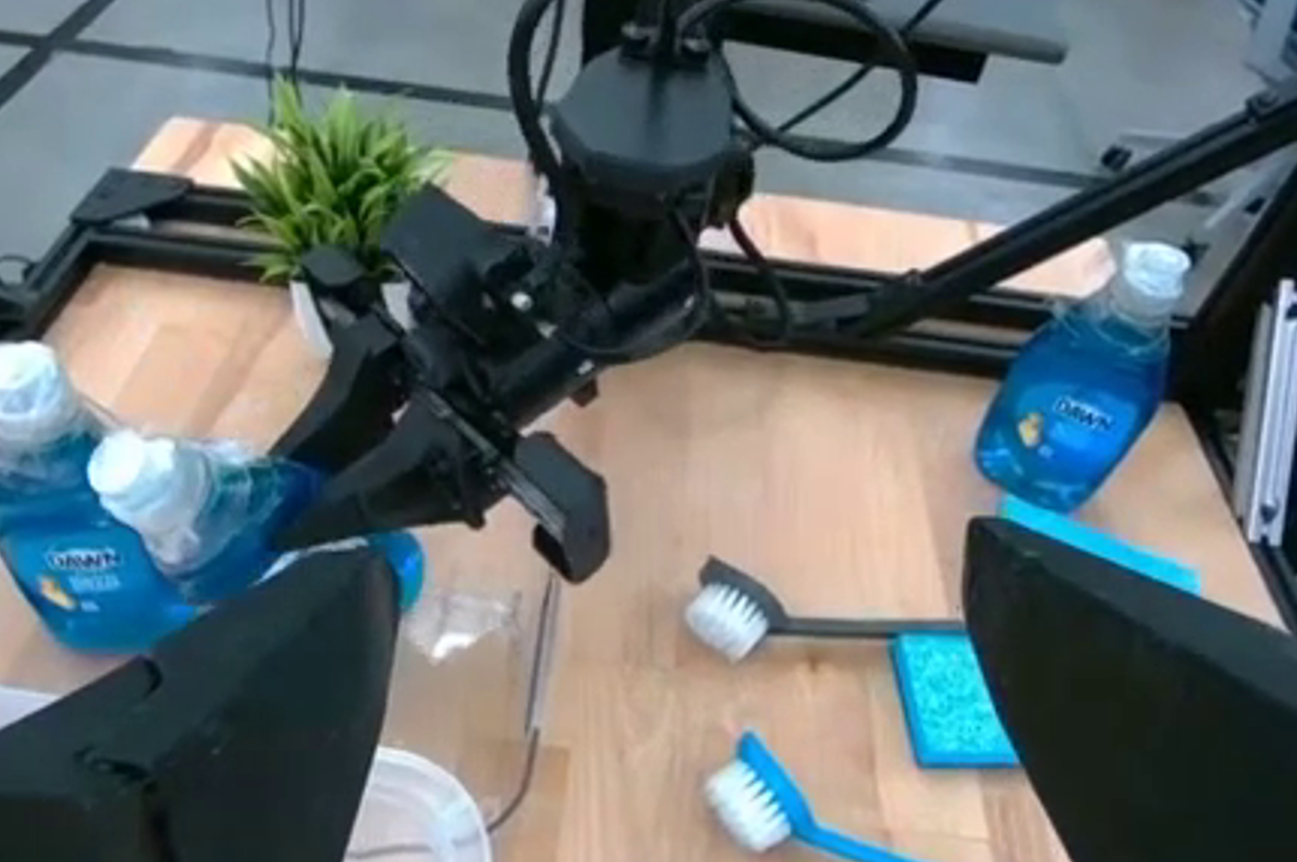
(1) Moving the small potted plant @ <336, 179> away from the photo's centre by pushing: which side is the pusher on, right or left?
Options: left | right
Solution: right
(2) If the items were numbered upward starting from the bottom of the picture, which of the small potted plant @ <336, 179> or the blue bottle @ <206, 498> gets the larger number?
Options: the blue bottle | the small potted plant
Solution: the small potted plant
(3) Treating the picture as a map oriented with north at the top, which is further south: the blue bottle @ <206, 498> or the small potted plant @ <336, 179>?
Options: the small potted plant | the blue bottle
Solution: the blue bottle
